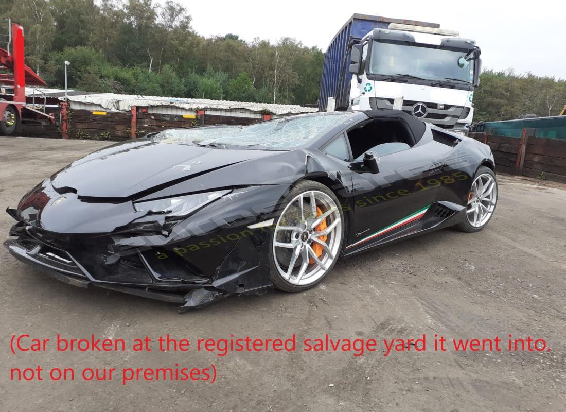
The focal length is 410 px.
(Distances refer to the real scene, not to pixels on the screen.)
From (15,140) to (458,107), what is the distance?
11135 millimetres

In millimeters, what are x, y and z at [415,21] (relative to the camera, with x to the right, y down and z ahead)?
(3005, -4173, 9258)

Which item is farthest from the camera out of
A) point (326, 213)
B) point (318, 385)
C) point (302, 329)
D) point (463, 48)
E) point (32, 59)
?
point (32, 59)

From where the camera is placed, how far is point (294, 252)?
8.14 ft

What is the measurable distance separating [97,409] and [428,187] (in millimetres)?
2772

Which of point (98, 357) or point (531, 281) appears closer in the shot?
point (98, 357)

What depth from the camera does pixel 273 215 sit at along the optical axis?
7.50ft

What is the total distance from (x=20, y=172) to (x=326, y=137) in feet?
17.8

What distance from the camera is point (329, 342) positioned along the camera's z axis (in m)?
2.05

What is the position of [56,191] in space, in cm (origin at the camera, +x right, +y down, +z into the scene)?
(-133, -8, 239)

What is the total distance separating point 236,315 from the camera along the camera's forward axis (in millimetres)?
2211

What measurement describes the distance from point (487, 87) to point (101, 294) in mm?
64862

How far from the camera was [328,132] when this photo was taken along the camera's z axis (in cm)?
288

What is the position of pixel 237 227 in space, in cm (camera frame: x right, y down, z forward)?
(-24, 11, 214)

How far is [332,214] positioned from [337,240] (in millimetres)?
177

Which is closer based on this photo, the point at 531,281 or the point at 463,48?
the point at 531,281

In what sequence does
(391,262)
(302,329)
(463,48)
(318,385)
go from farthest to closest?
(463,48) > (391,262) > (302,329) > (318,385)

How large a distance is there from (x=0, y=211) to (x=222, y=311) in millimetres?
2873

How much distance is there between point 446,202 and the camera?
141 inches

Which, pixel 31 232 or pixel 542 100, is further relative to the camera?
pixel 542 100

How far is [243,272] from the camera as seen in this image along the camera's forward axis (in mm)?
2168

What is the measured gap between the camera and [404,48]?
7.44m

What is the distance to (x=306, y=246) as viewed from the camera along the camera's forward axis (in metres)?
2.54
